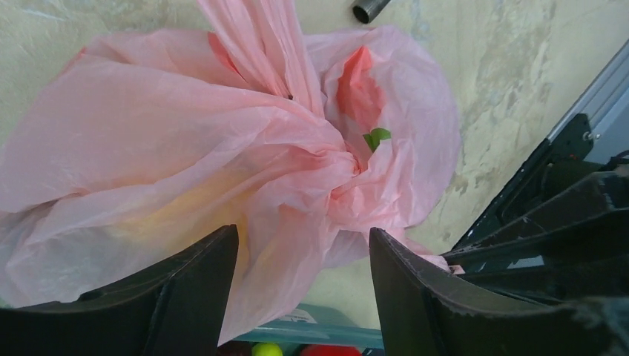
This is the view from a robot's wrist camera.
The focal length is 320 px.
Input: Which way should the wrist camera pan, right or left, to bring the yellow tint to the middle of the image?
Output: Left
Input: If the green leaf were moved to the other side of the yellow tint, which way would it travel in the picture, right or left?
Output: Left
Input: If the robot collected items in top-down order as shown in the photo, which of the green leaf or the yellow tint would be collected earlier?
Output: The green leaf
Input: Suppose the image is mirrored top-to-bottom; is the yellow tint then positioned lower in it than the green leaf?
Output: No
